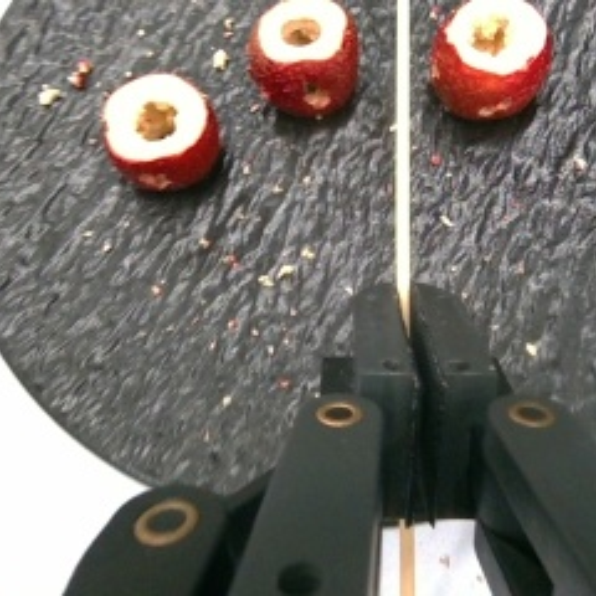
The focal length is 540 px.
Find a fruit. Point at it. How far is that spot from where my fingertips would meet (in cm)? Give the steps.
Where the fingertips would meet: pixel (394, 334), depth ≈ 11.4 cm
Fruit: pixel (492, 48), depth ≈ 13.7 cm
Ahead = object depth - fingertip depth = 13.7 - 11.4 = 2.3 cm
Right of the fingertips ≈ 2.7 cm
Down from the fingertips ≈ -7.1 cm
Straight-line distance = √(ahead² + right² + down²) = √(2.3² + 2.7² + (-7.1)²) = 7.9 cm
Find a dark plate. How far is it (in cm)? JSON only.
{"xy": [587, 202], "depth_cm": 13.9}
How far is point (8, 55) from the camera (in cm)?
15.4
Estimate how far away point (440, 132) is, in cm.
15.1
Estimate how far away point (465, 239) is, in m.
0.141
